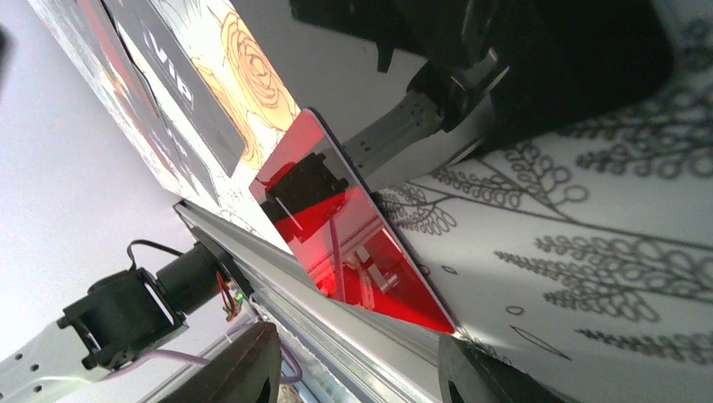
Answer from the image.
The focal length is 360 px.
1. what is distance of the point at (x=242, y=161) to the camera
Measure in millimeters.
~127 mm
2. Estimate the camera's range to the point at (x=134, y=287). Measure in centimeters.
~37 cm
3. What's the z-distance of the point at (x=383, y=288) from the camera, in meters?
~0.09 m
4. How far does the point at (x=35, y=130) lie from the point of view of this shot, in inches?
~22 in
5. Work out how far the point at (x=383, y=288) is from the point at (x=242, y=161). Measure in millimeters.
~70 mm
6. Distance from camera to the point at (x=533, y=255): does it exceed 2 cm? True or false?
true
